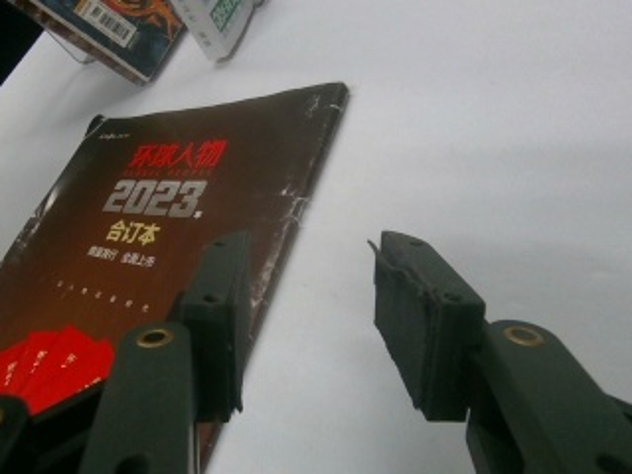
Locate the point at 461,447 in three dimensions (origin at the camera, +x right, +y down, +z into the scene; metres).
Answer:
(0.040, 0.058, 0.122)

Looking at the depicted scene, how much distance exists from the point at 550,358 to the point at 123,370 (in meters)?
0.063

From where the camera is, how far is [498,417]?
69 millimetres

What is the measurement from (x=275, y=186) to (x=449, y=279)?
0.130 m

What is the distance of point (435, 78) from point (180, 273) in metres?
0.146

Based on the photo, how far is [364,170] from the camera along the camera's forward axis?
0.187 metres

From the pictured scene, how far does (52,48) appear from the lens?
494mm

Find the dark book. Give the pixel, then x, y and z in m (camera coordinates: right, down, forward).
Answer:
[133,257], at (-0.096, 0.011, 0.217)

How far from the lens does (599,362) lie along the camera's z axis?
120mm

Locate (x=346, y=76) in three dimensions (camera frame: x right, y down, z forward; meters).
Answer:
(0.015, -0.083, 0.225)

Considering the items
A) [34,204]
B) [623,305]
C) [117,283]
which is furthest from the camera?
[34,204]

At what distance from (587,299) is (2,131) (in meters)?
0.523

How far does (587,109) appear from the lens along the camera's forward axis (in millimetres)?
159

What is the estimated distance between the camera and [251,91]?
0.836ft

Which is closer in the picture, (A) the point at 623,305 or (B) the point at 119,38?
(A) the point at 623,305

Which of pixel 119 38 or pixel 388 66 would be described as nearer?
pixel 388 66

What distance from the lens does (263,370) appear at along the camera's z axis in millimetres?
159

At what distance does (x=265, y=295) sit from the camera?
17.1 cm
